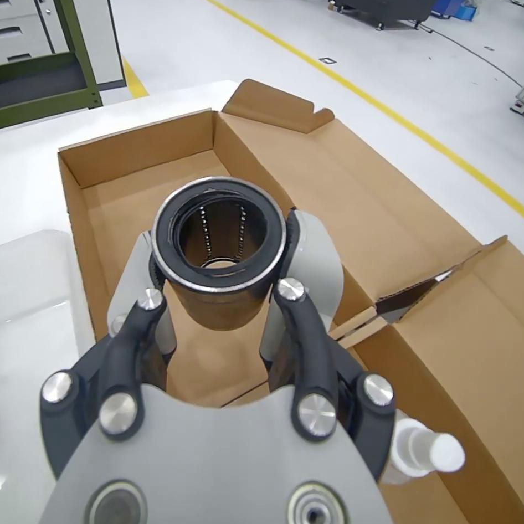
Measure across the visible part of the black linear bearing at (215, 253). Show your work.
Actual size: about 5.3 cm
Edges: (170, 283), (282, 212)
Size in pixels = sqrt((282 - 170)^2 + (283 - 212)^2) = 133 px
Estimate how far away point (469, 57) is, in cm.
273.4
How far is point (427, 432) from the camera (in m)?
0.113
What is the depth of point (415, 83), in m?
2.085
